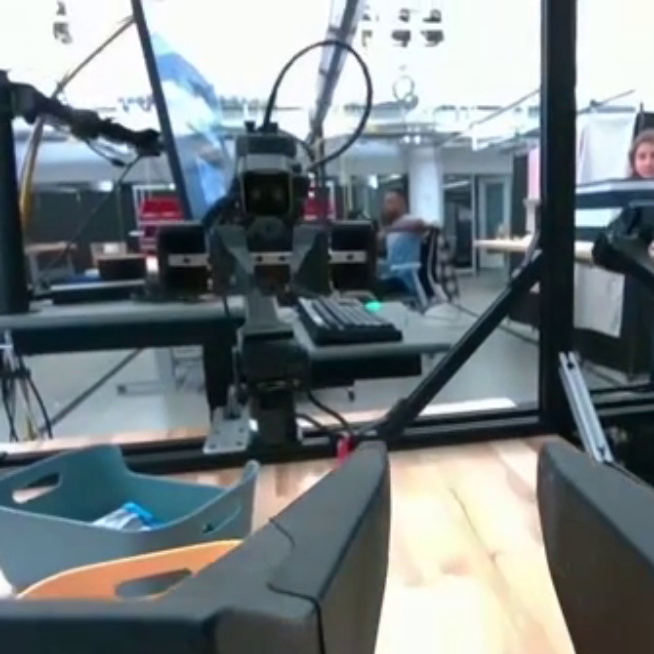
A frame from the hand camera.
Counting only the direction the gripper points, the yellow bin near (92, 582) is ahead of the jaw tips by 212 millimeters.
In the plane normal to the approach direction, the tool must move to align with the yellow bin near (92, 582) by 201 millimeters to the left and 201 millimeters down.
